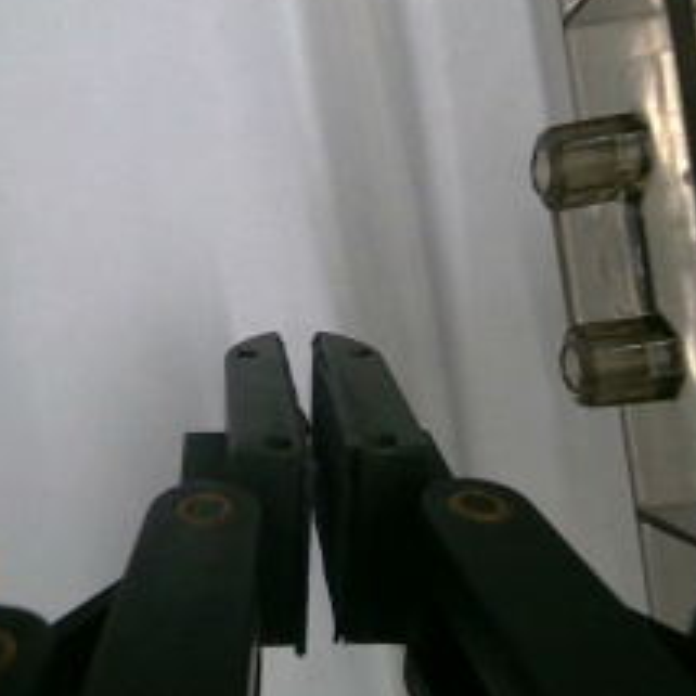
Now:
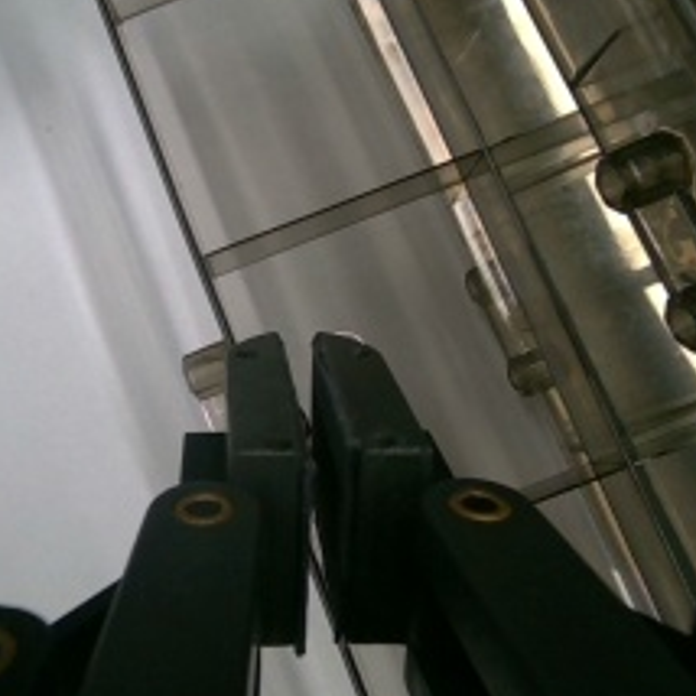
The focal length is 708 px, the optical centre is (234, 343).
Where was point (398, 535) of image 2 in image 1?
on the gripper
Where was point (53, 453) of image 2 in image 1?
[213, 254]
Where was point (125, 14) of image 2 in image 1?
out of view
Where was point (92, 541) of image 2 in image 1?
hidden
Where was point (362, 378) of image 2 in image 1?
on the gripper
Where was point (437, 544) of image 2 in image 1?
on the gripper
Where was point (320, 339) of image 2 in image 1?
on the gripper
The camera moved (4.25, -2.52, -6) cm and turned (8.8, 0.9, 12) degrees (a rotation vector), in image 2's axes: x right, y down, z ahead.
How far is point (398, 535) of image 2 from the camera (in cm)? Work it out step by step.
Match in image 1: it moves with the camera, so can't triangulate
Estimated depth ≈ 7.7 cm
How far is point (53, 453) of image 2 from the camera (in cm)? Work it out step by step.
Match in image 1: (213, 254)
Lens distortion: small
With the camera's turn undone = (213, 254) rotated by (-8.8, -0.9, -12) degrees = (195, 370)
Parallax in x = 195 - 53 = 142 px
Pixels from centre = 195 - 234 = -39 px
Depth = (focal length * move right - pixels from centre * move ahead) / parallax = (708 * 4.25 - (-39) * (-6)) / 142 = (3009 - 234) / 142 = 2775 / 142 = 19.5 cm
